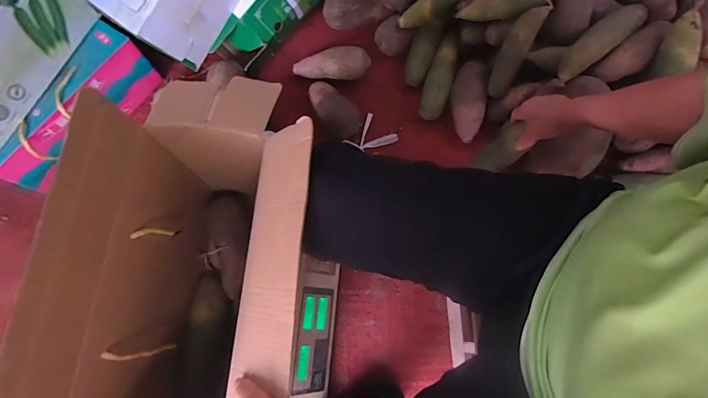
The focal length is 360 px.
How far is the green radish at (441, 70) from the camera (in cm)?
79.2
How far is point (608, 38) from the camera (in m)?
0.633
